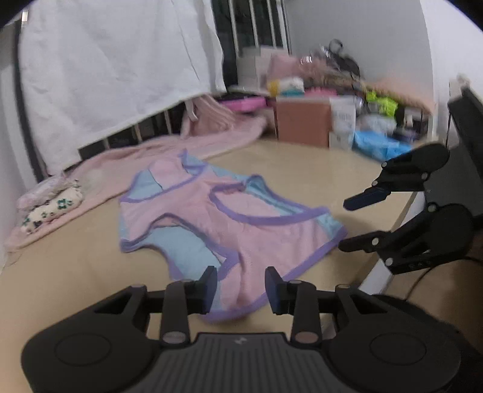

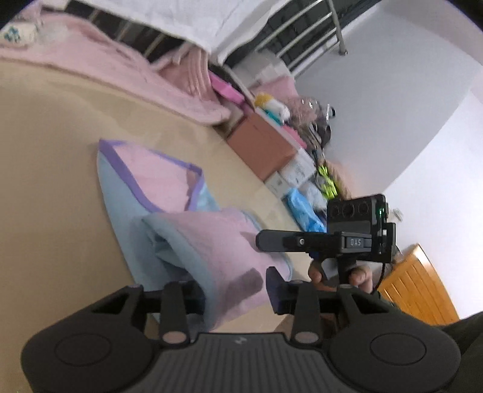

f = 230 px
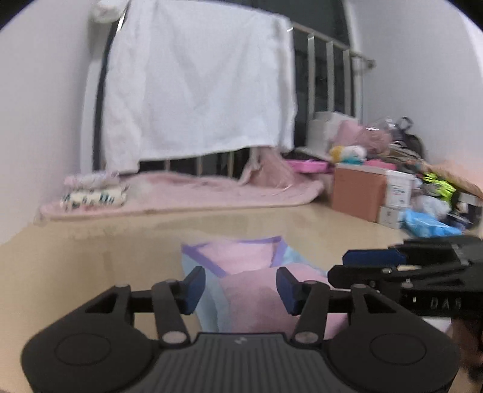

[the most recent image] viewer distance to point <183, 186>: 74.5cm.
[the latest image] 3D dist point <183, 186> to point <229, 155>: 27.1cm.
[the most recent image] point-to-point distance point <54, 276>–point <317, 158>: 89.7cm.
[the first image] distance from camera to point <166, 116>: 79.6cm.
